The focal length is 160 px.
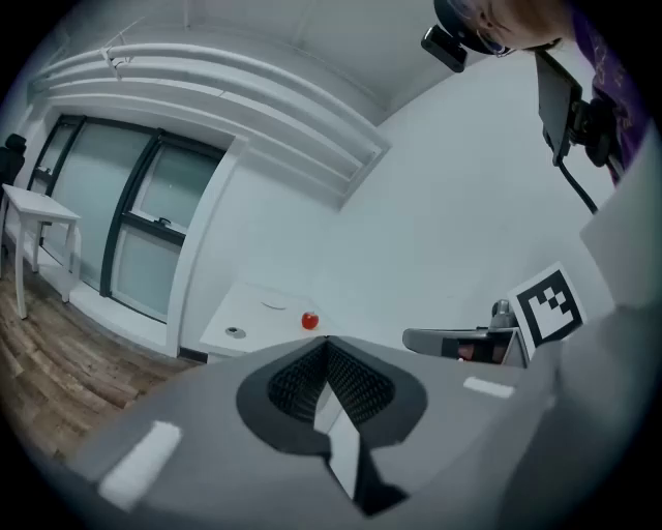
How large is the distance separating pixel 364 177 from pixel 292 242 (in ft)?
2.613

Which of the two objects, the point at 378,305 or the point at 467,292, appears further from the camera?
the point at 378,305

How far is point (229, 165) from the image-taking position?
0.920 metres

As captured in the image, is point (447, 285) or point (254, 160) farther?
point (254, 160)

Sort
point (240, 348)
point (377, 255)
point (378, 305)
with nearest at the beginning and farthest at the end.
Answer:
point (240, 348) < point (378, 305) < point (377, 255)

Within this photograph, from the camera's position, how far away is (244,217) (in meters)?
1.038

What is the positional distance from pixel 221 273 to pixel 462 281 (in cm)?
133.1

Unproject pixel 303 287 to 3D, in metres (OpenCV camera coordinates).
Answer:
(-0.218, 0.197, 1.260)

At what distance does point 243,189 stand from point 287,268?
689mm

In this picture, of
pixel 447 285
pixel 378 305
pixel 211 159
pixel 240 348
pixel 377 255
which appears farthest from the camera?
pixel 211 159

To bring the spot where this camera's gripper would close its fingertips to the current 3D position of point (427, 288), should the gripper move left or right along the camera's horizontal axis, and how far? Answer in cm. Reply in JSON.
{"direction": "right", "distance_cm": 34.2}

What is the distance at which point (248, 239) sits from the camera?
106.1 cm

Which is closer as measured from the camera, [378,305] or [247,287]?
[378,305]

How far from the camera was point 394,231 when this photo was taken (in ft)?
2.427

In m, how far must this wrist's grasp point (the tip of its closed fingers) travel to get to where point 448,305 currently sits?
0.485

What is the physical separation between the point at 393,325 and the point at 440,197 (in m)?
0.569

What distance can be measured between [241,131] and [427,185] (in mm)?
1374

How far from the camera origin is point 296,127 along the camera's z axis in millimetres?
995

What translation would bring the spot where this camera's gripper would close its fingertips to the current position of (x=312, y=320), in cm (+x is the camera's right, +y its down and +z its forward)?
(-8.7, 20.8, 57.7)

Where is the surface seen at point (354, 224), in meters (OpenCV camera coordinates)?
(0.173, -0.282, 1.094)

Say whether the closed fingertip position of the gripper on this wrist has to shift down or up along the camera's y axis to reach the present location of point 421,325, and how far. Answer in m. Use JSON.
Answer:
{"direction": "down", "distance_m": 0.163}

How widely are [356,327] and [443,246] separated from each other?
54.1 cm

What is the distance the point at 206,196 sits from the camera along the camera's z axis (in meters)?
0.873

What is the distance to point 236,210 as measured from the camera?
1.008 m

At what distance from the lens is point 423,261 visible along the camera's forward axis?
1.817ft

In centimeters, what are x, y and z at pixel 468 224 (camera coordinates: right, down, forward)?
(47.2, -13.4, 42.4)

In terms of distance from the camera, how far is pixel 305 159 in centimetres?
119.5
